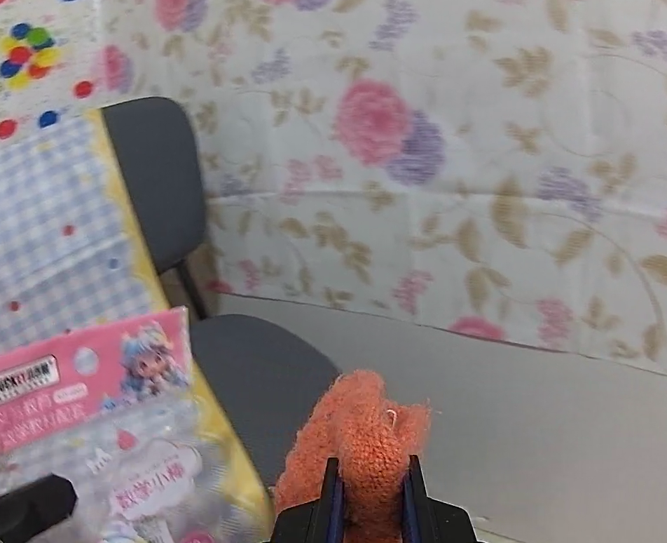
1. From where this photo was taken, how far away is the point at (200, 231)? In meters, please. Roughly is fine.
0.62
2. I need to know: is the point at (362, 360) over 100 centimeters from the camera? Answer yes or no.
no
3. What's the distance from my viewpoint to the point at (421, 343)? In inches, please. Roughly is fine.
23
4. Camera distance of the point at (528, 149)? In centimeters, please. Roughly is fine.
42
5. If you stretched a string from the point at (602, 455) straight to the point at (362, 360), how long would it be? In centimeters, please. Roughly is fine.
39
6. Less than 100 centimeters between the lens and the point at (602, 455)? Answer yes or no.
yes
